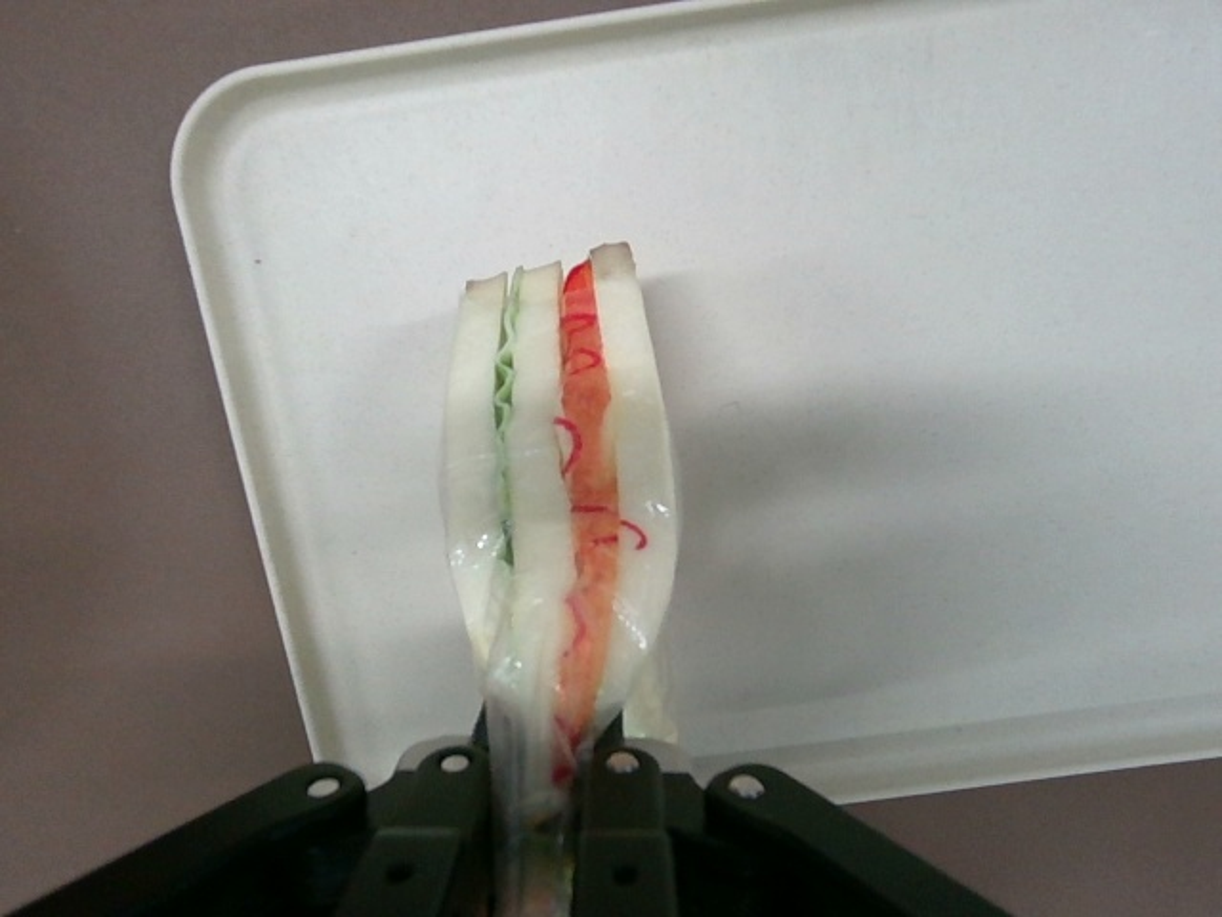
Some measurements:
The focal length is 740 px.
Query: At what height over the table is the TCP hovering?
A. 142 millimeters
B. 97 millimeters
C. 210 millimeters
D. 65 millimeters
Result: B. 97 millimeters
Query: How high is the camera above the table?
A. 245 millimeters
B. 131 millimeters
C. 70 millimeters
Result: A. 245 millimeters
